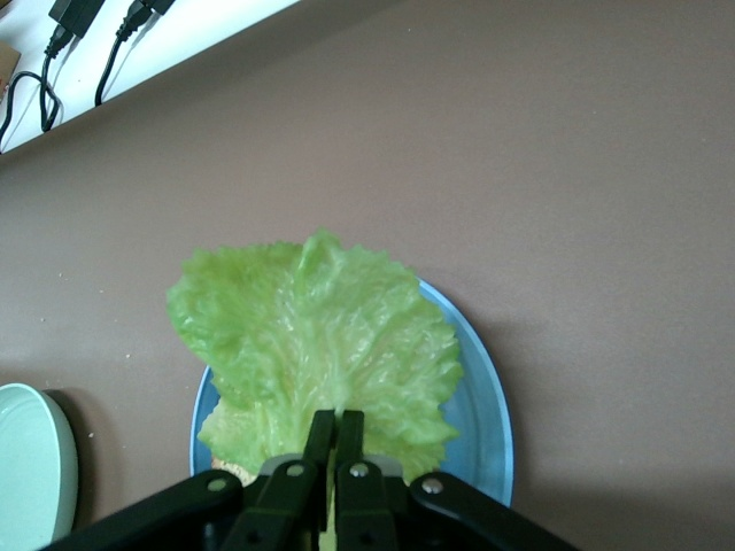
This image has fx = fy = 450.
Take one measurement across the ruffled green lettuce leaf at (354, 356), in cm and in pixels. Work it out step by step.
Physical size ≈ 9.2 cm
Edges: (213, 380), (456, 339)
Apparent size = sqrt((456 - 213)^2 + (380 - 339)^2) = 246 px
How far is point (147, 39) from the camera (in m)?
0.501
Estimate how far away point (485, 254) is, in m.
0.248
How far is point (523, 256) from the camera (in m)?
0.237
